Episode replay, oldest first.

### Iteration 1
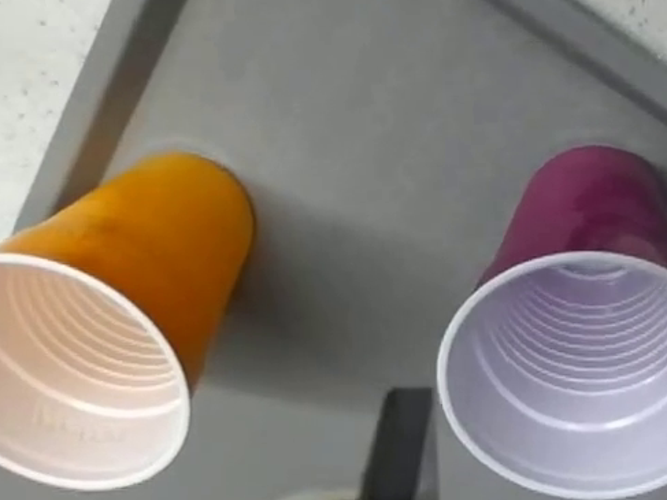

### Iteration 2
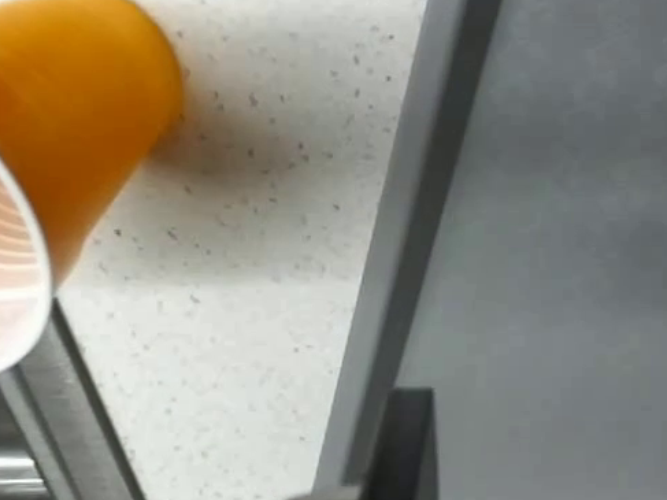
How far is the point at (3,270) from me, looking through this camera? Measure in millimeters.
321 millimetres
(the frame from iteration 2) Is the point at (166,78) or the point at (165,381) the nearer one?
The point at (166,78)
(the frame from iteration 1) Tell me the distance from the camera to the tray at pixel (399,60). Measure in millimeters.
384 millimetres
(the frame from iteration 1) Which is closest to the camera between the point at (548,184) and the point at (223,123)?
The point at (548,184)
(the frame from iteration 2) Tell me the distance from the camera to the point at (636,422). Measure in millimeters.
372 millimetres
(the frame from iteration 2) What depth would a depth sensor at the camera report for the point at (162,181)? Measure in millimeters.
384 millimetres
